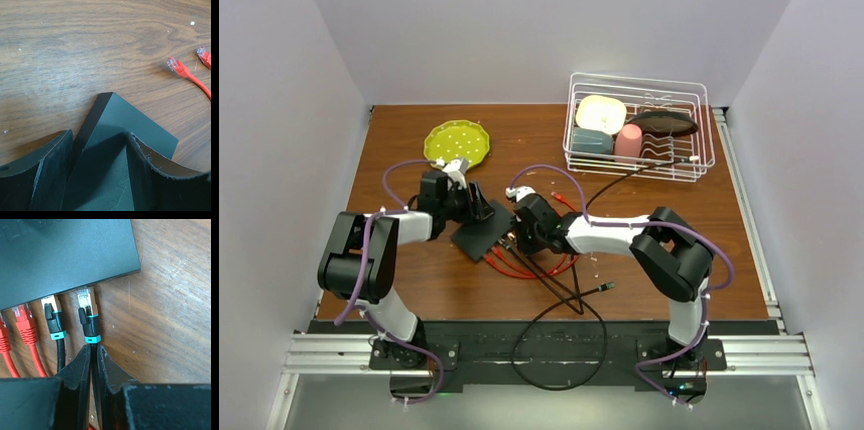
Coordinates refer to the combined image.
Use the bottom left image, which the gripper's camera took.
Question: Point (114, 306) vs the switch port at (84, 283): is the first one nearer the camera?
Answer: No.

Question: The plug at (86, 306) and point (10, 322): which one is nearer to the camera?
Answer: The plug at (86, 306).

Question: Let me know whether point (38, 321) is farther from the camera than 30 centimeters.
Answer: No.

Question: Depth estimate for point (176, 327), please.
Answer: About 5.4 inches.

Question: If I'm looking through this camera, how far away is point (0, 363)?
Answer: About 6.9 inches.

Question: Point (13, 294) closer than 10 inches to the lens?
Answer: Yes.

